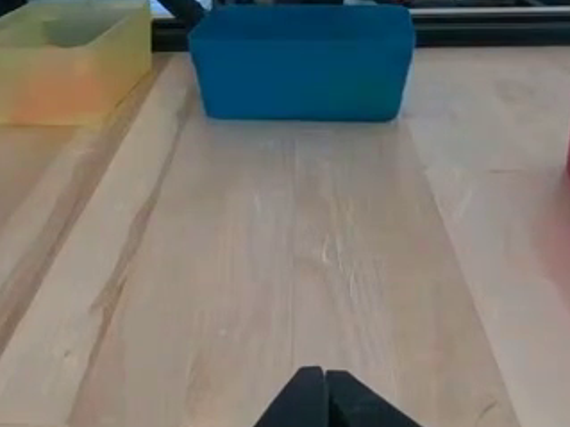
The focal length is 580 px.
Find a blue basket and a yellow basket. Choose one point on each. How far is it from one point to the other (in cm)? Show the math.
Blue basket: at (297, 63), depth ≈ 46.3 cm
Yellow basket: at (54, 63), depth ≈ 46.5 cm
Difference in the image plane ≈ 19.6 cm
Depth difference = 46.5 - 46.3 = 0.2 cm
Distance = √(difference in the image plane² + depth difference²) = √(19.6² + 0.2²) = 19.6 cm
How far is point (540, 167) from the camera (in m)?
0.42
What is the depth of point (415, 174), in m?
0.41
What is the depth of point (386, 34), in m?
0.53
